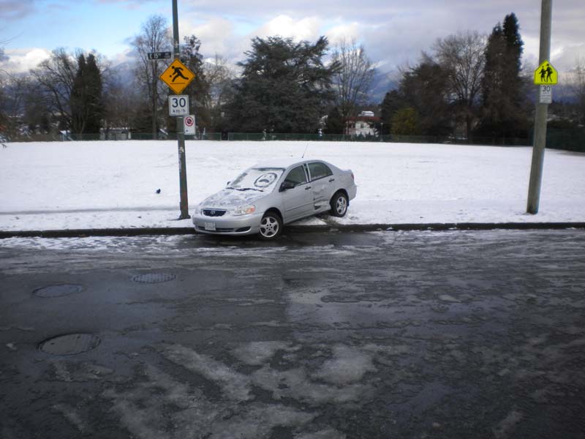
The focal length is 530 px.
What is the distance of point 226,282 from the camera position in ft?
25.9

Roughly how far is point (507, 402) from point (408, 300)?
9.15 ft

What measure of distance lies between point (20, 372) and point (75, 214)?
10.6 meters

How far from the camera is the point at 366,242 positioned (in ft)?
36.8

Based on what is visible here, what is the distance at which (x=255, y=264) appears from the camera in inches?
361

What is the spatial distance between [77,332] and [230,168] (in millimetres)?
22074

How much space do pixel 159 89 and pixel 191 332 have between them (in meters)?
76.4

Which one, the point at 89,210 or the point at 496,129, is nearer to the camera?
the point at 89,210

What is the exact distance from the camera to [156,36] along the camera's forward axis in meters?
78.3

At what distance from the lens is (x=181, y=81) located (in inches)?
510

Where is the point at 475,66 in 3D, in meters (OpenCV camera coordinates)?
(22.95, -19.20, 66.56)

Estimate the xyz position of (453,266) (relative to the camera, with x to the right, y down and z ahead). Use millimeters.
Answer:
(2694, 788, 8875)

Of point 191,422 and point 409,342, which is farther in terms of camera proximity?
point 409,342

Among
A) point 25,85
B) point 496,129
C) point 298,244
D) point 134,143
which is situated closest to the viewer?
point 298,244

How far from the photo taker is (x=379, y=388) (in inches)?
175

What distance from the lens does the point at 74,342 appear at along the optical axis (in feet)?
18.1

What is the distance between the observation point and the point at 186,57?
227ft

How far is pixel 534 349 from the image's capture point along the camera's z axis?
526cm

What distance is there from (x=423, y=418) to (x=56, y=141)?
4965 cm

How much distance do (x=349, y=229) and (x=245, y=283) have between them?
5.41 metres

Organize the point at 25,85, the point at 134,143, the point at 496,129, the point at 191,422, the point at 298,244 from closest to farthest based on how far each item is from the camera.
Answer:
the point at 191,422
the point at 298,244
the point at 134,143
the point at 25,85
the point at 496,129

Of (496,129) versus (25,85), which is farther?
(496,129)

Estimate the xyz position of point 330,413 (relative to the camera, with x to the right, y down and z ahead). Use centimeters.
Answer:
(28, 147, 401)
